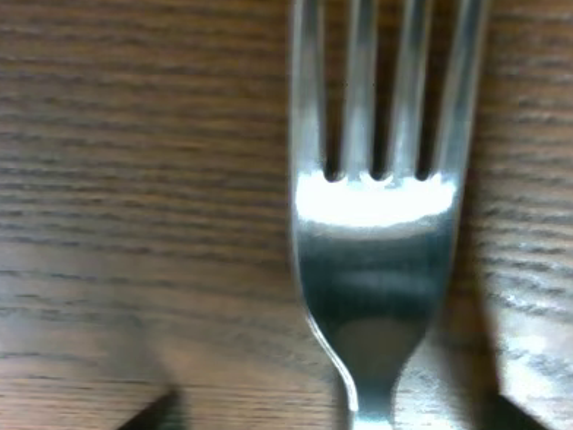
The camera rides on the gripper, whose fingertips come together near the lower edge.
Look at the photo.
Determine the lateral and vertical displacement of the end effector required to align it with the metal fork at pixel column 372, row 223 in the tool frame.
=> Correction is 0.7 cm right and 4.3 cm up.
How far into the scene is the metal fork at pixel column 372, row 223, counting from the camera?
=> Depth: 7.4 cm.
